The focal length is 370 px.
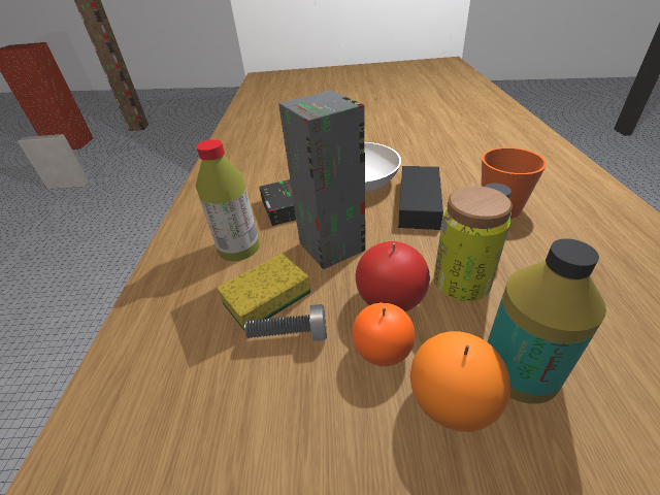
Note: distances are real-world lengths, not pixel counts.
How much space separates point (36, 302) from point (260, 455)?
1.517 metres

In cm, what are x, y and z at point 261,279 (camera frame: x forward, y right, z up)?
(43.6, -8.1, -3.9)

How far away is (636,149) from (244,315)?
97.85 inches

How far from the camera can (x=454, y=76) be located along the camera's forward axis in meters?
1.116

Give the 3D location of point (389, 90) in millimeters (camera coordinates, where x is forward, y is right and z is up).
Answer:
(1057, 171, 452)

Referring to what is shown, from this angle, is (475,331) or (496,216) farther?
(475,331)

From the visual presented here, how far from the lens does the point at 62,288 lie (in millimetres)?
1453

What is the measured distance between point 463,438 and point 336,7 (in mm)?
1304

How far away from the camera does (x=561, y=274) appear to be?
0.262 meters

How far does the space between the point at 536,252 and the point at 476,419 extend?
0.291 meters

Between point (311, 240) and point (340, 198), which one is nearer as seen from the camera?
point (340, 198)

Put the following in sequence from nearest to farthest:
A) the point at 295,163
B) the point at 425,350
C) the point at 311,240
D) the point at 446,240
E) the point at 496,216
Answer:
the point at 425,350, the point at 496,216, the point at 446,240, the point at 295,163, the point at 311,240

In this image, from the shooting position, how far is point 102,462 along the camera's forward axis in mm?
316

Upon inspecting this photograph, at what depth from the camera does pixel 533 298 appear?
0.907 feet

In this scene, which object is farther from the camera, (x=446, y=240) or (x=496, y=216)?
(x=446, y=240)

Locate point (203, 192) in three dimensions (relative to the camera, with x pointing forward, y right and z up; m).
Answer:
(0.446, -0.153, 0.067)

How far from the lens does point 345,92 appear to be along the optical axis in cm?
106.9

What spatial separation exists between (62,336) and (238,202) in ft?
3.894

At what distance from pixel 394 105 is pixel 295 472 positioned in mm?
879

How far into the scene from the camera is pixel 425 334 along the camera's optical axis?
15.59 inches

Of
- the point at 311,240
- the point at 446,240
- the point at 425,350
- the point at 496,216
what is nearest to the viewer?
the point at 425,350

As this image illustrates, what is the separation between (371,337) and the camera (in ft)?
1.112

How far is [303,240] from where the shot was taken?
20.17 inches
